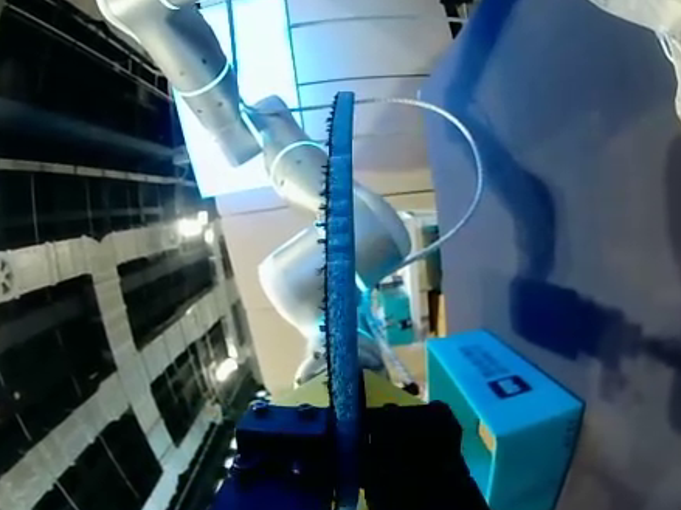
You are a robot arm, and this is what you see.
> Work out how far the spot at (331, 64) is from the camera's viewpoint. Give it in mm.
Around 1917 millimeters
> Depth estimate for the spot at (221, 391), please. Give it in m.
Around 5.482 meters
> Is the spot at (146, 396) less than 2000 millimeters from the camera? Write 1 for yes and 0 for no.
0
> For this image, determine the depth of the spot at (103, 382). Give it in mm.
Around 3146 millimeters
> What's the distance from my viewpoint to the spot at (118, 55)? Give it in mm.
Around 3331 millimeters
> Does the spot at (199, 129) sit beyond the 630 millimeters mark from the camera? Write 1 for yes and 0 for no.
1
